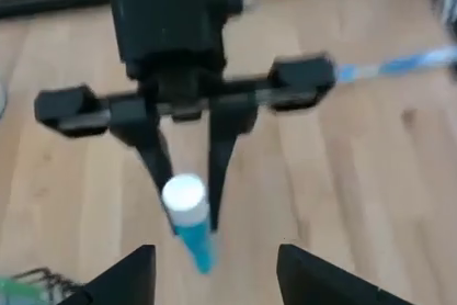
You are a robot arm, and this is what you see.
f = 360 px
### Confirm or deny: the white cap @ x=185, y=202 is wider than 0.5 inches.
Yes.

